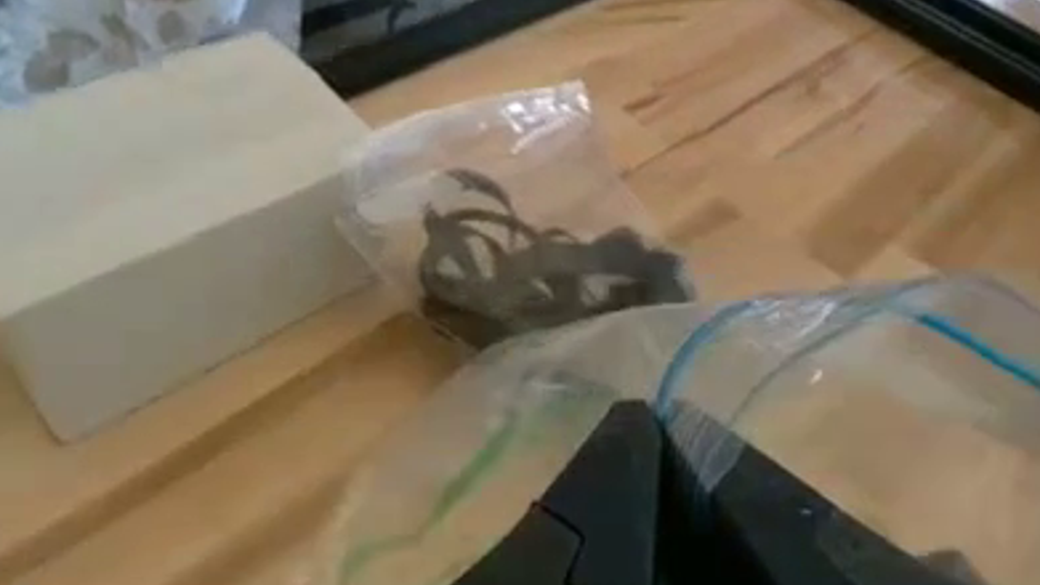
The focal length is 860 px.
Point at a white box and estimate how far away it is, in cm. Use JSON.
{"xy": [129, 206], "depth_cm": 31.6}
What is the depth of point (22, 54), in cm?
129.7
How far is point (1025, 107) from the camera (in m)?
0.625
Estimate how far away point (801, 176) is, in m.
0.527
